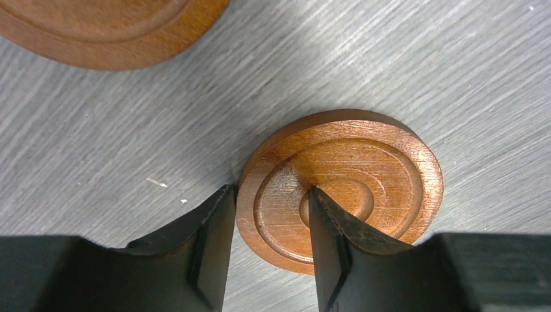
Operator: The surface at (312, 26) or the surface at (261, 148), farther from camera?
Robot: the surface at (261, 148)
Operator: I'm checking: the surface at (98, 141) further than 0.07 m from the camera?
Robot: yep
Operator: What is the distance between the camera and the surface at (470, 108)? Round it.
Robot: 0.13 m
Operator: Kindly provide the distance between the surface at (470, 108) and the surface at (98, 141). Round it.
Robot: 0.18 m
Operator: how far apart the surface at (312, 144) and the surface at (349, 112)
Round it.
Robot: 0.02 m
